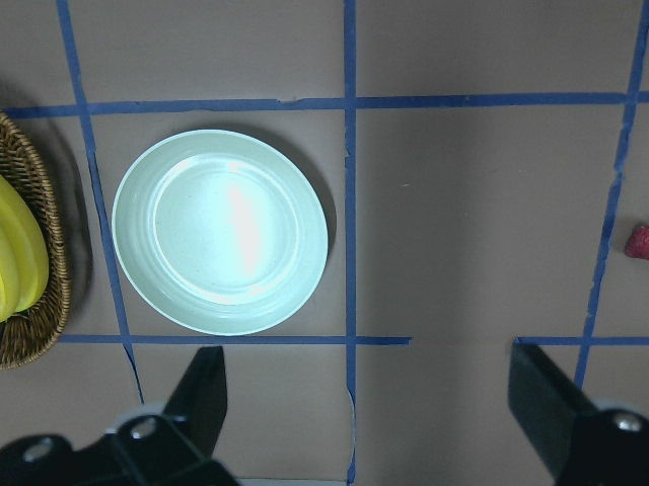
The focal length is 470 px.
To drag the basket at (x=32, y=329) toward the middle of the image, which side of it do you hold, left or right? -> right
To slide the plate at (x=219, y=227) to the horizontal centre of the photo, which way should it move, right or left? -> right
